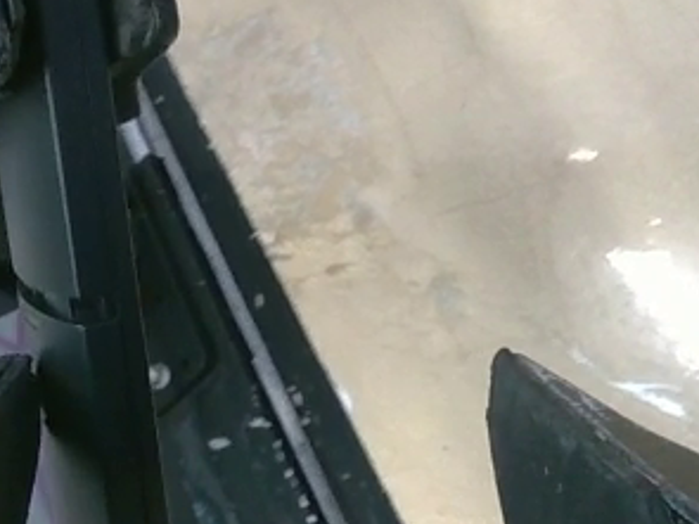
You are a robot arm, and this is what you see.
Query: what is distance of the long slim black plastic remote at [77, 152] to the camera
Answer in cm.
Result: 12.1 centimeters
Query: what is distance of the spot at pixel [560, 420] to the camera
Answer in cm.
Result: 11.5 centimeters
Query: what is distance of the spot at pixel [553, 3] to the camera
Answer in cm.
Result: 36.4 centimeters
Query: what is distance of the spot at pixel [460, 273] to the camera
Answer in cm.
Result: 38.1 centimeters
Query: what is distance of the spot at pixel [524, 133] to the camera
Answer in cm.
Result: 36.8 centimeters
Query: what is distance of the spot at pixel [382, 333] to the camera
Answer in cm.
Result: 40.2 centimeters
